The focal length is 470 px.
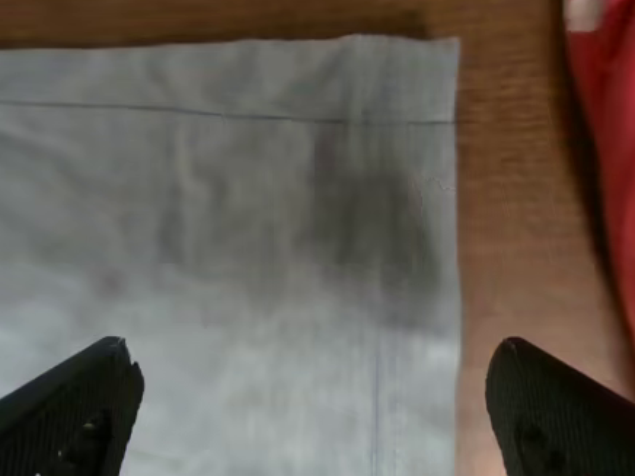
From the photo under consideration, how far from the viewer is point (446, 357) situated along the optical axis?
124 mm

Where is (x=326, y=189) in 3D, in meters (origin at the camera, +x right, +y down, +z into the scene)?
(0.002, -0.012, 0.121)

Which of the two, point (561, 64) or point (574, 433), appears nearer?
point (574, 433)

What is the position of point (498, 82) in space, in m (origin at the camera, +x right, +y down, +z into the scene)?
(0.044, -0.038, 0.115)

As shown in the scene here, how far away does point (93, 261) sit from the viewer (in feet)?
0.419

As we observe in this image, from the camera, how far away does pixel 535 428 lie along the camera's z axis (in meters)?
0.078

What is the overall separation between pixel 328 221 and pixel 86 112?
70mm

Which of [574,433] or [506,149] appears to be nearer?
[574,433]

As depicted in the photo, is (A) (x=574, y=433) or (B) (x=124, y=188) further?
(B) (x=124, y=188)

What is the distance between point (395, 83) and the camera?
117 millimetres

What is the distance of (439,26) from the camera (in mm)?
115

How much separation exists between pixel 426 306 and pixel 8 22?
132mm

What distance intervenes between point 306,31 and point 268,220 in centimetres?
4.8

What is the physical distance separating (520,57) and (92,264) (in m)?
0.122

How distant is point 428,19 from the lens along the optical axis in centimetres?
11.5

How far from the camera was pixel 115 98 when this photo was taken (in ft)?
0.401

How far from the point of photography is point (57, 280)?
12.9 centimetres

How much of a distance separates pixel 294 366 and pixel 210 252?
3.8 centimetres

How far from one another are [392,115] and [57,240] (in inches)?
3.76

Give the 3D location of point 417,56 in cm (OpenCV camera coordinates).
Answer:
(2.4, -4.4, 11.6)

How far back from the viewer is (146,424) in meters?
0.132
